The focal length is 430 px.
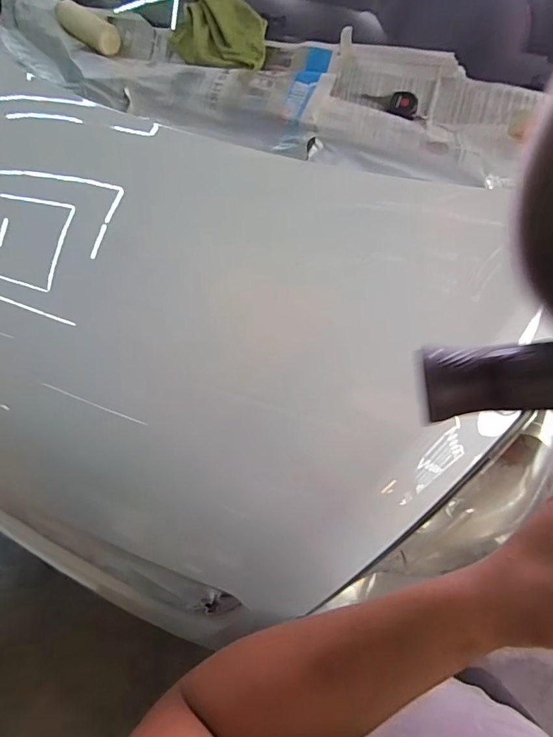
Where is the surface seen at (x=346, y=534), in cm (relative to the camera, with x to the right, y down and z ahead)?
(10.3, 24.9, 65.6)

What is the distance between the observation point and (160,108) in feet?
2.55

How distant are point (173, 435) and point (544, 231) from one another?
592mm

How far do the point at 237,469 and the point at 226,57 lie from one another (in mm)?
728

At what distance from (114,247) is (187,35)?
4.626 ft

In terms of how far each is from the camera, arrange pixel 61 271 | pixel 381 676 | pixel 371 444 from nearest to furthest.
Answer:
pixel 381 676, pixel 371 444, pixel 61 271

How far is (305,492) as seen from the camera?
0.68m

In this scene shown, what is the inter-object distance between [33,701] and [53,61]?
163.0cm

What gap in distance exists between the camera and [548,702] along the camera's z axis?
1.16 m

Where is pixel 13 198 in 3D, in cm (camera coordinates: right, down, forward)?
(-129.1, -83.5, 203.1)

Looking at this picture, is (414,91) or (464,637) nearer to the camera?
(464,637)

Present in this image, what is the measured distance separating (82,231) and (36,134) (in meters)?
0.47

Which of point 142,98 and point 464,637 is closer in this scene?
point 464,637

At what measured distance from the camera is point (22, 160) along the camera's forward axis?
77.18 inches

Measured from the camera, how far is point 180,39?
0.81 meters

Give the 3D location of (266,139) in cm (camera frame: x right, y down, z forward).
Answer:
(-1.8, -38.7, 71.8)

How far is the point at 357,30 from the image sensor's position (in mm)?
1020

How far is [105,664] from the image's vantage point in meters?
1.30

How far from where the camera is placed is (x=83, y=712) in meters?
1.25

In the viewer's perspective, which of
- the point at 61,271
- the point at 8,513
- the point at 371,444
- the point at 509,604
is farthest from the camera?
the point at 61,271

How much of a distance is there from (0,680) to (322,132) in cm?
160.1

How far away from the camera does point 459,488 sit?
0.57 m

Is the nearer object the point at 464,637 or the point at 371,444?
the point at 464,637
